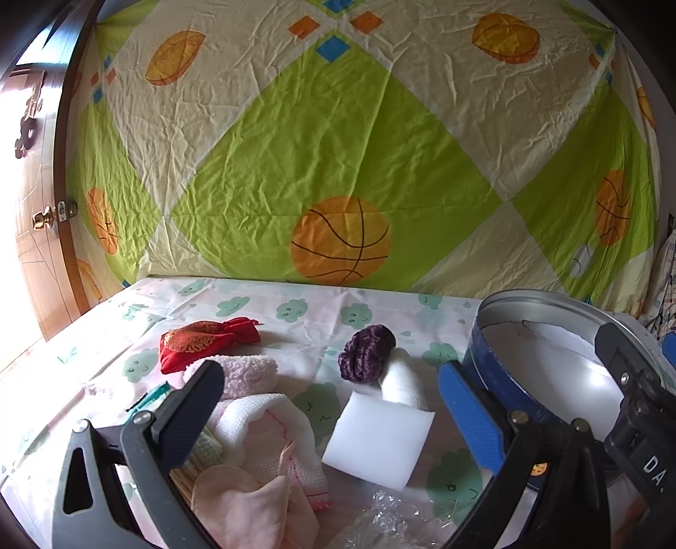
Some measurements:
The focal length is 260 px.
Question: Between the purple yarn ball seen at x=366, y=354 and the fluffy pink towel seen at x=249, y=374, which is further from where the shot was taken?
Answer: the purple yarn ball

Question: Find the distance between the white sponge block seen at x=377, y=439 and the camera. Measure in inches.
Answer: ~5.4 in

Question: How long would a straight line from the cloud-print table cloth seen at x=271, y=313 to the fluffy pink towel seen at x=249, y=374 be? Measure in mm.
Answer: ~193 mm

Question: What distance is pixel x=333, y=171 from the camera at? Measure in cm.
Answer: ~32.0 cm

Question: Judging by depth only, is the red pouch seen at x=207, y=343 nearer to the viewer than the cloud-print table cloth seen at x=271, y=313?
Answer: yes

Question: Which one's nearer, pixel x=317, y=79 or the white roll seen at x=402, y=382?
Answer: the white roll seen at x=402, y=382

